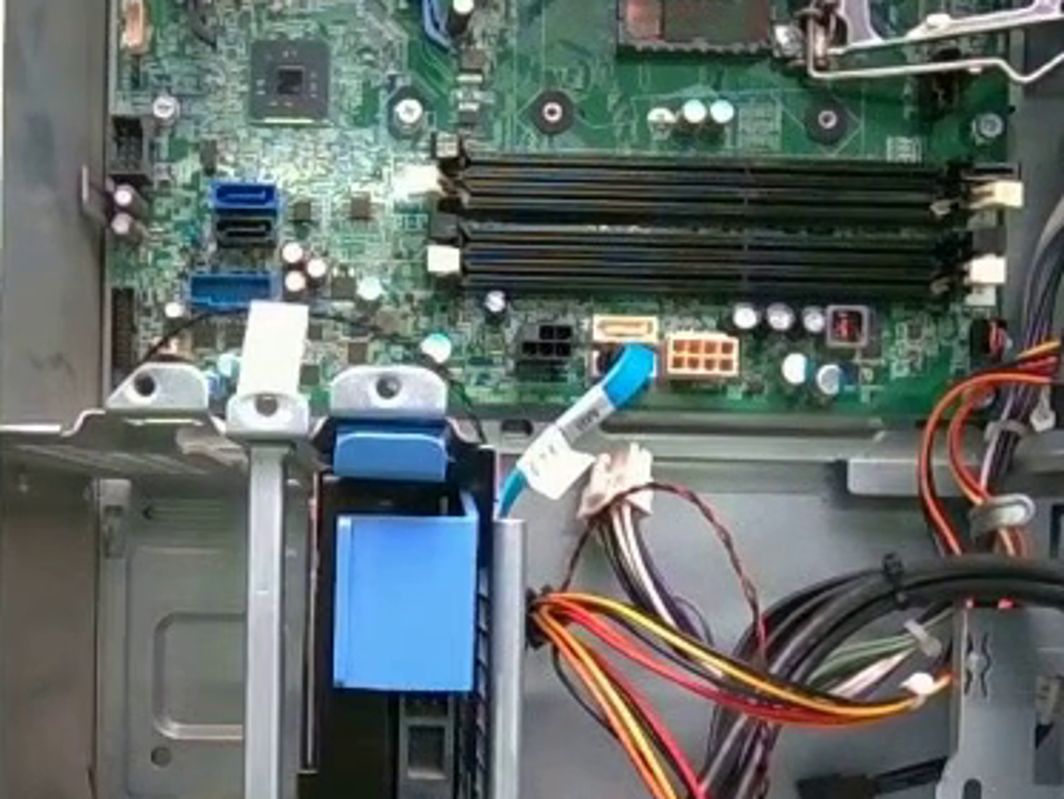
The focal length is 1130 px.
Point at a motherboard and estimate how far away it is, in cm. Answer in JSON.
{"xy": [483, 109], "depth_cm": 30.6}
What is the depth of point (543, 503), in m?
0.316
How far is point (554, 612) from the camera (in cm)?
27.9
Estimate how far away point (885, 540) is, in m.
0.319
